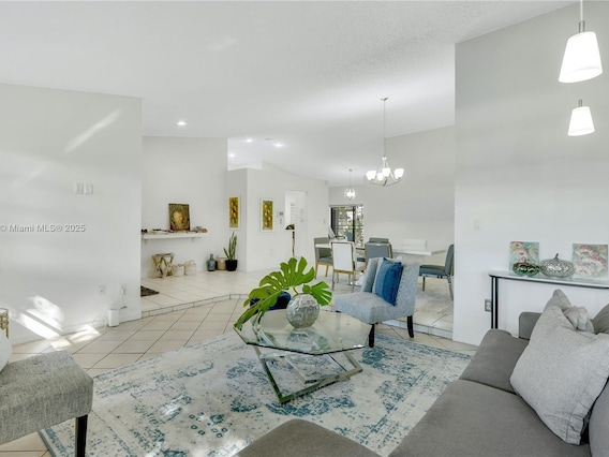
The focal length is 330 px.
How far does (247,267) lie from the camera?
731 centimetres

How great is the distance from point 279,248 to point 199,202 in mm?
2219

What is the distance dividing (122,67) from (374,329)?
3700 mm

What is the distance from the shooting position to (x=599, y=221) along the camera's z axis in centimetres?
278

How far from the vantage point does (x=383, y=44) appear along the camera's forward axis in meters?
3.16

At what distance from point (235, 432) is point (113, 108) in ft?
12.1

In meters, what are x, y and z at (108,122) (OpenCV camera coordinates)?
(-2.28, -1.23, 3.78)

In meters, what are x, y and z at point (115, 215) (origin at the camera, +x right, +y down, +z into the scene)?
(-2.26, -0.16, 3.89)

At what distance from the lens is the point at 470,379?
1783 mm

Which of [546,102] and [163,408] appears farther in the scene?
[546,102]

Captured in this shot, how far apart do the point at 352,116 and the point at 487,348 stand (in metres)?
4.30

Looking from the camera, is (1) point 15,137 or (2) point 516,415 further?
(1) point 15,137

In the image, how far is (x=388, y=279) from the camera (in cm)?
343

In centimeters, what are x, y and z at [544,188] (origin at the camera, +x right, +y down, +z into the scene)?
(209, -35, 301)

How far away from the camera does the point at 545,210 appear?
3010 millimetres

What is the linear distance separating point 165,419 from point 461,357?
2.47 metres

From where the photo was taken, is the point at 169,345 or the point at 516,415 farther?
the point at 169,345

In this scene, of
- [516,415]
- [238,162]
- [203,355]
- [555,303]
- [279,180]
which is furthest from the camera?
[238,162]

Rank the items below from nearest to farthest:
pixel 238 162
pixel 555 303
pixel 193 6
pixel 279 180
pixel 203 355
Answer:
1. pixel 555 303
2. pixel 193 6
3. pixel 203 355
4. pixel 279 180
5. pixel 238 162

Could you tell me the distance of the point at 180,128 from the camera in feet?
19.5

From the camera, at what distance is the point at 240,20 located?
8.69 feet

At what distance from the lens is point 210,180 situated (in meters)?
7.31

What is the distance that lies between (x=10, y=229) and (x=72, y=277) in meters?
0.75
